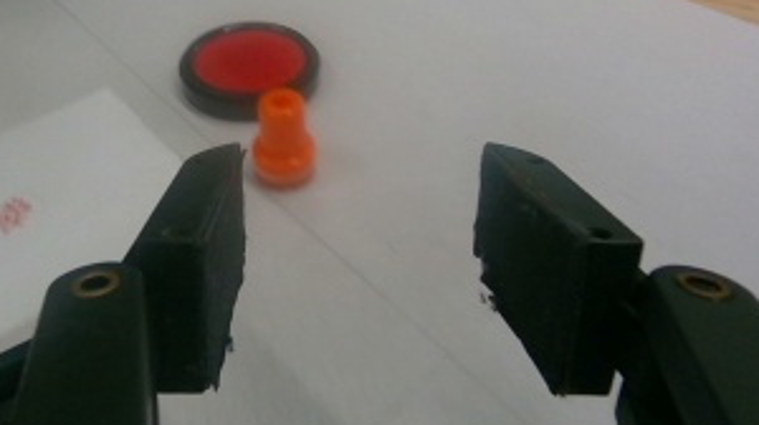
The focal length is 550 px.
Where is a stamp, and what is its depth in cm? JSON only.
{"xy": [282, 142], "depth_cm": 21.8}
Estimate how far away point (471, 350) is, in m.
0.176
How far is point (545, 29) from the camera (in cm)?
31.8
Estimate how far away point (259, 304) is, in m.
0.188
